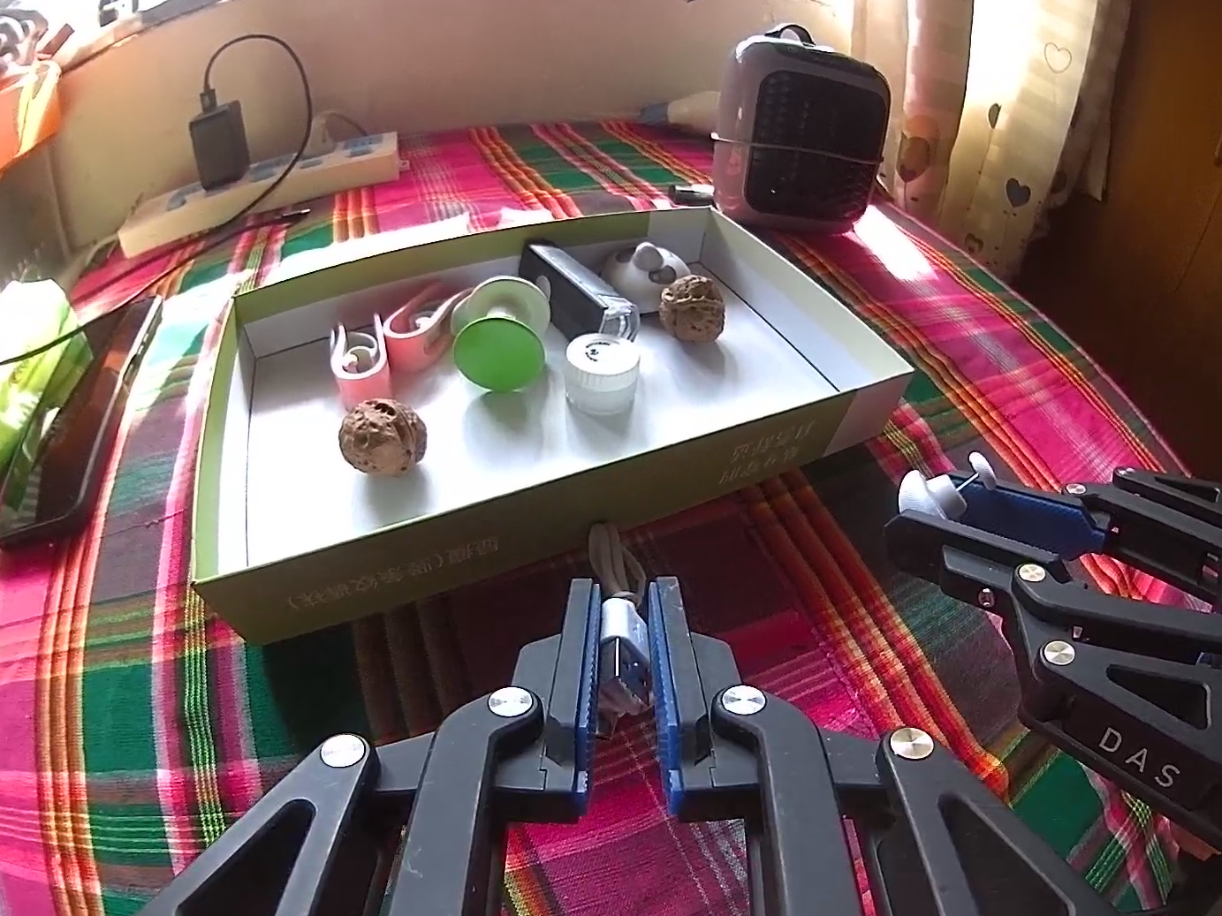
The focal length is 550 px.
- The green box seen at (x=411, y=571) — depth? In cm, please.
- 13.0 cm from the camera.
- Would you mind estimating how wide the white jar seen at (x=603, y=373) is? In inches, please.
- Best guess: 1.0 in.
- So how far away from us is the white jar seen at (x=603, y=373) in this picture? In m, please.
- Roughly 0.187 m from the viewpoint.
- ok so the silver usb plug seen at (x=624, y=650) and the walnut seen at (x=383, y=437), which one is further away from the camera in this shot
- The more distant is the walnut.
